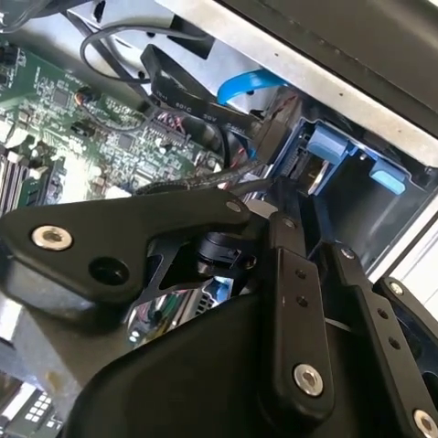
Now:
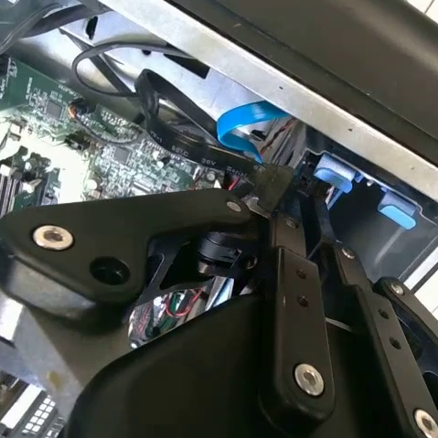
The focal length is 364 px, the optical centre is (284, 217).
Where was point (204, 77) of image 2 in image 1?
[205, 58]
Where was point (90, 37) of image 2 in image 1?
[98, 21]
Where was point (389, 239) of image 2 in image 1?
[382, 212]
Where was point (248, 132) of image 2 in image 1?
[247, 110]
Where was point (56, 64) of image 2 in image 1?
[62, 54]
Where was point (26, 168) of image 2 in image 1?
[33, 156]
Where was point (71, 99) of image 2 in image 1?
[77, 87]
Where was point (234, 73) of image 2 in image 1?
[234, 41]
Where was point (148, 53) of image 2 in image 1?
[152, 35]
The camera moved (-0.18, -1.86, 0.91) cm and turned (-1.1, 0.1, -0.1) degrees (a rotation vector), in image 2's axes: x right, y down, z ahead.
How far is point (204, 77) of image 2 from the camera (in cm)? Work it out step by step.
Same point in image 1: (205, 58)
Lens distortion: small
With the camera's turn undone = (205, 58) rotated by (1.1, -0.1, 0.1) degrees = (204, 49)
Disparity in y = 49 - 77 = -28 px
Pixels from centre = 49 - 217 = -168 px
Depth = (focal length × move down - pixels from centre × move ahead) / disparity = (364 × (-1.86) - (-168) × 0.91) / (-28) = (-677.04 - (-152.88)) / (-28) = -524.16 / (-28) = 18.7 cm
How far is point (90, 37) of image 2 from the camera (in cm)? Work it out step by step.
Same point in image 1: (98, 21)
Lens distortion: small
With the camera's turn undone = (98, 21) rotated by (1.1, -0.1, 0.1) degrees = (96, 11)
Disparity in y = 11 - 37 = -26 px
Pixels from centre = 11 - 217 = -206 px
Depth = (focal length × move down - pixels from centre × move ahead) / disparity = (364 × (-1.86) - (-206) × 0.91) / (-26) = (-677.04 - (-187.46)) / (-26) = -489.58 / (-26) = 18.8 cm
